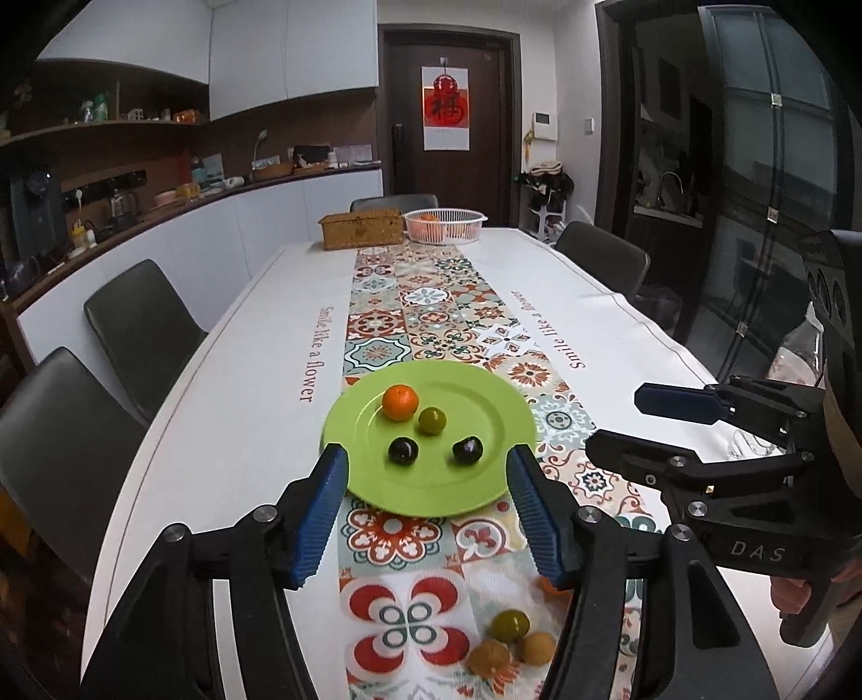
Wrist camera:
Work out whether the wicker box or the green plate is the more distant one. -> The wicker box, I'd say.
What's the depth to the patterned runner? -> I'd estimate 21.4 centimeters.
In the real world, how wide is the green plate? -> roughly 21.2 centimeters
